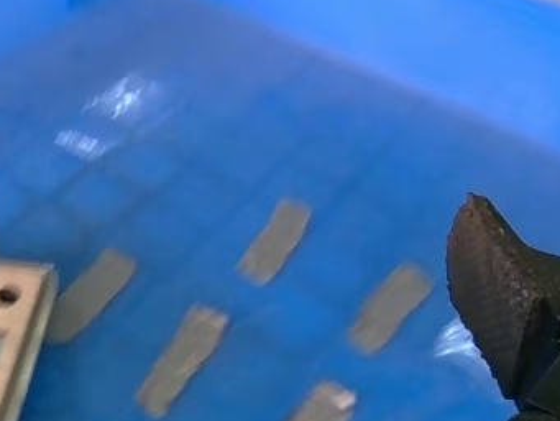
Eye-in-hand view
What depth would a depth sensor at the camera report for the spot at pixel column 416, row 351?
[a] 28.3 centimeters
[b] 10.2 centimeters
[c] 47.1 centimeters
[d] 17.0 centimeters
a
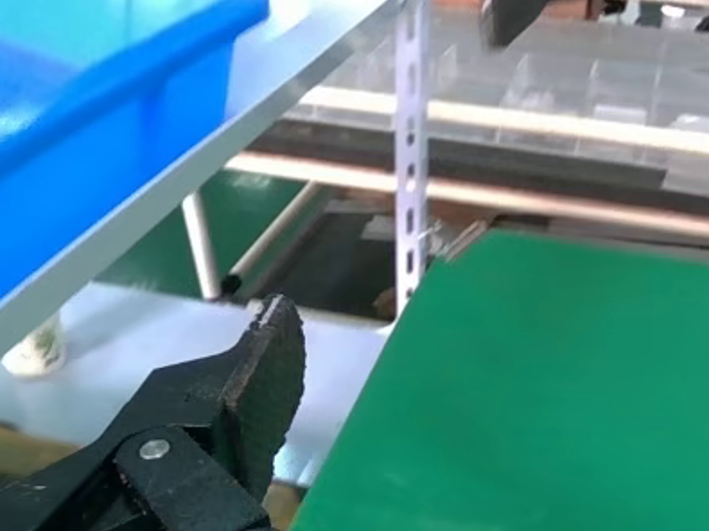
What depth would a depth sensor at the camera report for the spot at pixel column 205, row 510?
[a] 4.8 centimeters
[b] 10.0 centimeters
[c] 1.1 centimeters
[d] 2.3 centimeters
b
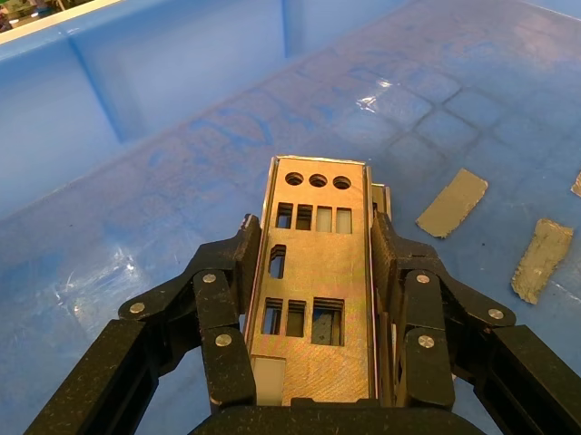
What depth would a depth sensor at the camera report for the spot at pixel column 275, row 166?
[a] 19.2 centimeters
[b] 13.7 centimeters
a
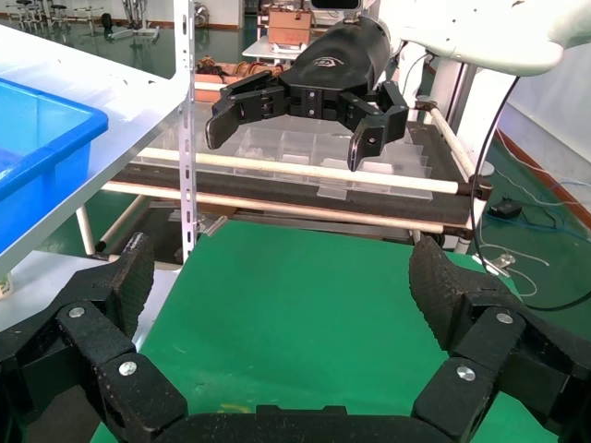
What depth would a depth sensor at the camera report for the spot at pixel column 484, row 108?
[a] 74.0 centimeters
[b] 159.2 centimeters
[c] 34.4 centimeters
b
